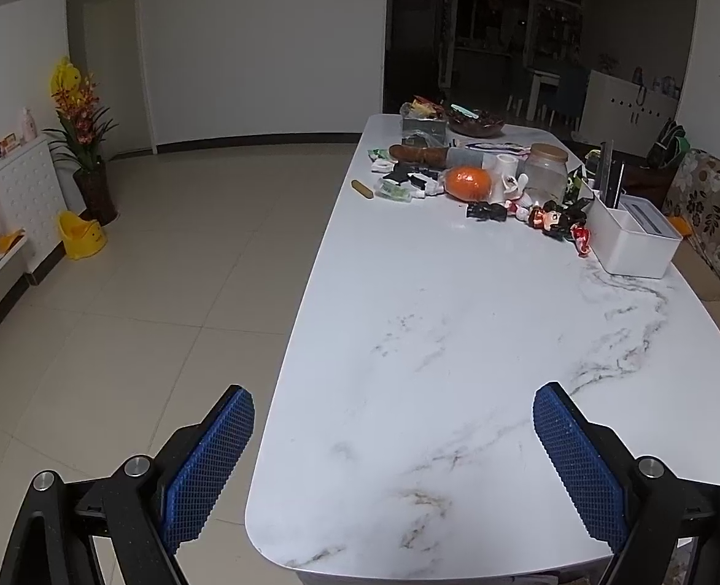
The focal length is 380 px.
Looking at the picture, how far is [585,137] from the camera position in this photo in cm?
307.6

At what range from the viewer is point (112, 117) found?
3106 millimetres

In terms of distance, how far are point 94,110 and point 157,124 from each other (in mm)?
1366

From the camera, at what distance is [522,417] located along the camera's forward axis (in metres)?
0.410

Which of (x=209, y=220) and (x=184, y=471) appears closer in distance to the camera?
(x=184, y=471)

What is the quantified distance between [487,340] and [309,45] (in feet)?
10.395

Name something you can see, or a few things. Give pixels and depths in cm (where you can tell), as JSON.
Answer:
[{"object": "orange ball", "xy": [468, 183], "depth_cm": 78.5}, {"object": "glass jar", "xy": [545, 169]}]

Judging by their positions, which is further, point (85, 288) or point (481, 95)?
point (481, 95)

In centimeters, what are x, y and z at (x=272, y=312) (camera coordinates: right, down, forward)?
(-38.0, 8.4, 160.1)

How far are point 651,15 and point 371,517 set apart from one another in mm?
5281

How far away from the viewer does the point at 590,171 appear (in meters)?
0.739

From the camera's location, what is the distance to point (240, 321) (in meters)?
1.555

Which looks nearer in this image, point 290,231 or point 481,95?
point 290,231

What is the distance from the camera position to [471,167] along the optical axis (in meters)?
0.800

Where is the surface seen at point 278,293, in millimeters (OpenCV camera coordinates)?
(-372, 6, 1693)

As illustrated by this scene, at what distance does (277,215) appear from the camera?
2.247m

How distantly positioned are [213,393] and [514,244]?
112.1 centimetres

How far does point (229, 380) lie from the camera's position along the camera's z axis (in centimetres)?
132.7
